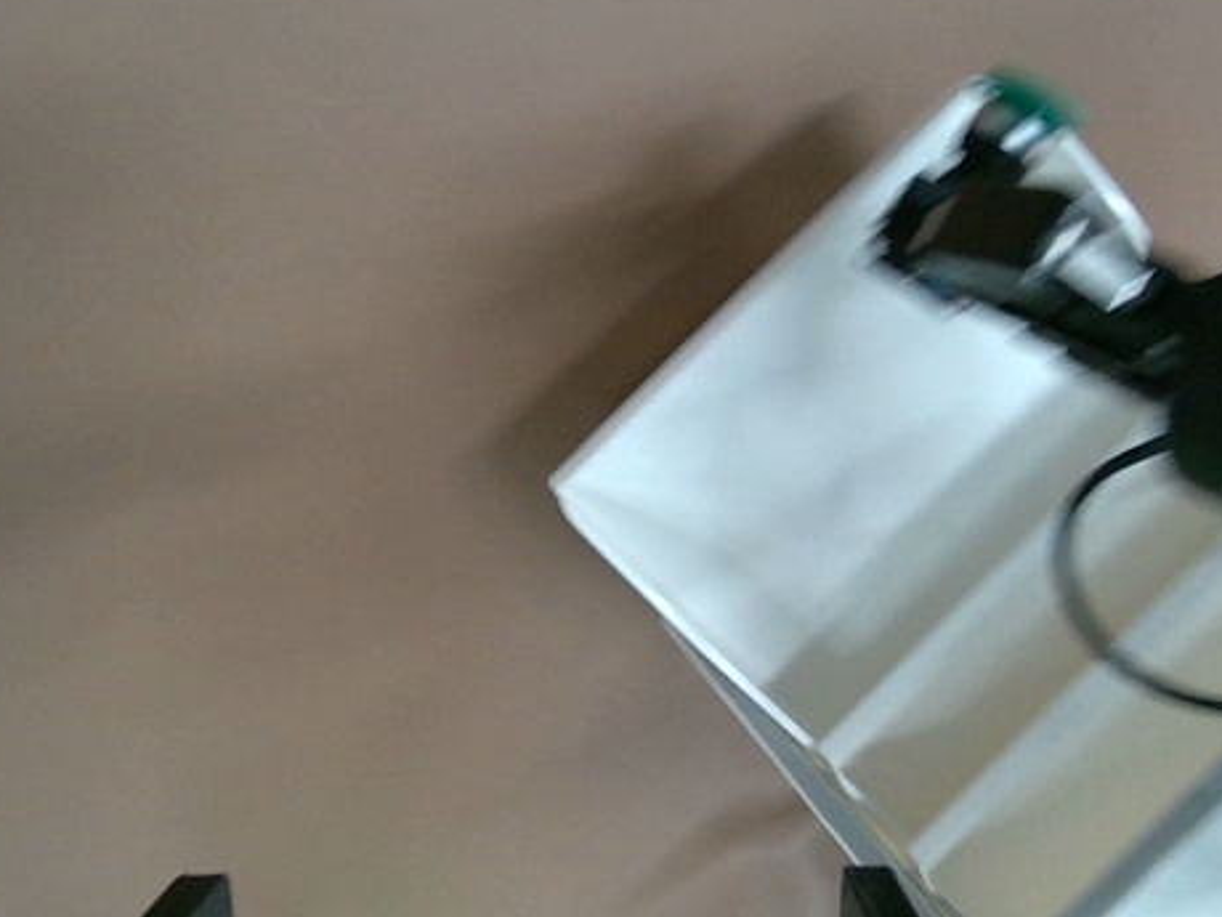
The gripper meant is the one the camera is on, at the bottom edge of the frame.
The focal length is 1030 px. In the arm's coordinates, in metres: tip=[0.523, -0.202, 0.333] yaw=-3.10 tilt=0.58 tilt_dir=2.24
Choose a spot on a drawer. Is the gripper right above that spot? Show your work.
Drawer: at (867, 493)
Where the gripper would land: (293, 273)
Error right in the picture ≈ 0.249 m
Error up in the picture ≈ -0.126 m
Picture right, in the arm's axes = (cos(yaw), sin(yaw)) = (cos(-3.10), sin(-3.10)) = (-0.999, -0.042)
Picture up, in the arm's axes = (-sin(yaw), cos(yaw)) = (0.042, -0.999)
Move = error right · picture right + error up · picture up = 0.249 · (-0.999, -0.042) + (-0.126) · (0.042, -0.999) = (-0.254, 0.115) m
New position = tip + move = (0.523, -0.202) + (-0.254, 0.115) = (0.269, -0.087) m
Distance to move = √((-0.254)² + 0.115²) = 0.279 m
Lined up (within 0.02 m)? 0.279 ≥ 0.02, so no
